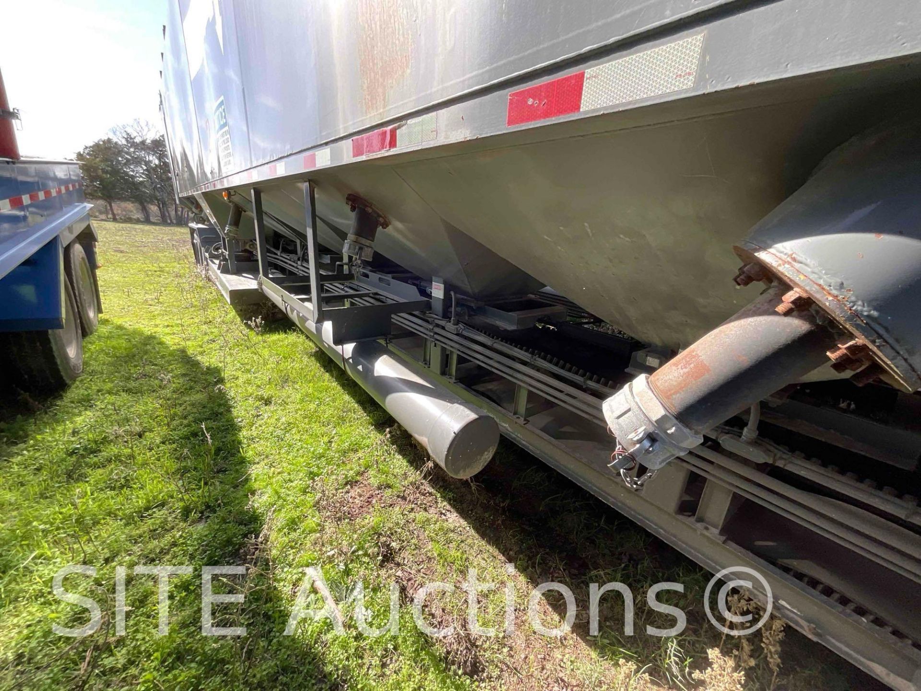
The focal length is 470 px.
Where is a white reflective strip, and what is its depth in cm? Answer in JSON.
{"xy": [643, 75], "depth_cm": 50.9}
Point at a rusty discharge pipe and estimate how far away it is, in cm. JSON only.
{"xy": [715, 378], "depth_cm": 55.2}
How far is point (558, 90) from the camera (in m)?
0.593
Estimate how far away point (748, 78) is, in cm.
44.2
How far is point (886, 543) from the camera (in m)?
0.733
